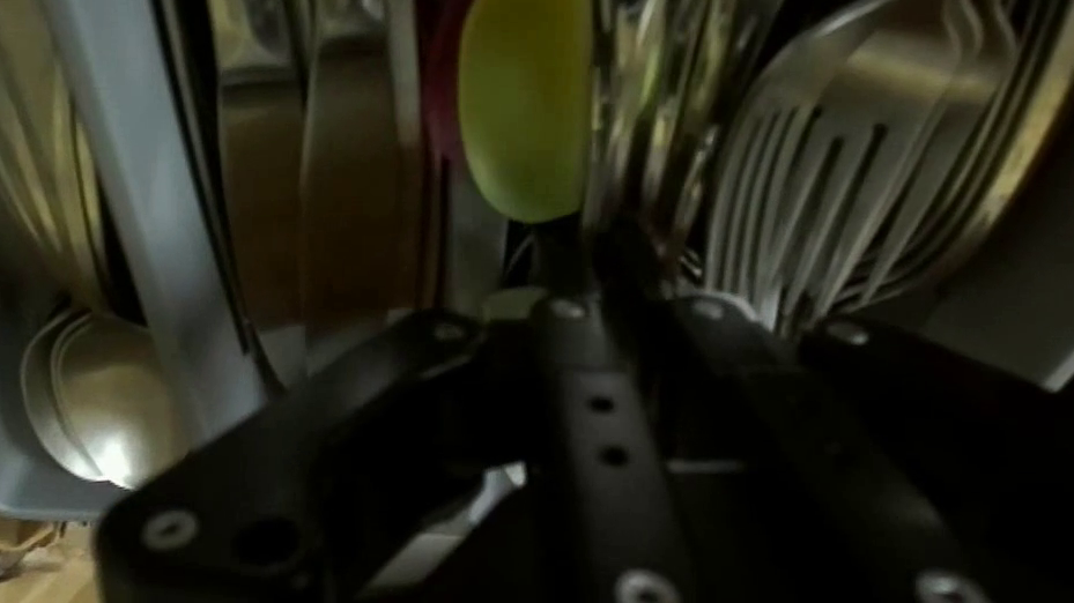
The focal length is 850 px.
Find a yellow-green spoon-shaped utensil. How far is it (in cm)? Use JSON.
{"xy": [530, 83], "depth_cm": 14.3}
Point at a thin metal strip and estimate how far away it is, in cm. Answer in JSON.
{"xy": [599, 4], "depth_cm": 13.5}
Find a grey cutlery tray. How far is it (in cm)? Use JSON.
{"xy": [67, 4], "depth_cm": 12.2}
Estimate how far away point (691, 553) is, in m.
0.074
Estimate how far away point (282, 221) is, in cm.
18.3
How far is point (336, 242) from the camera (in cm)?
18.7
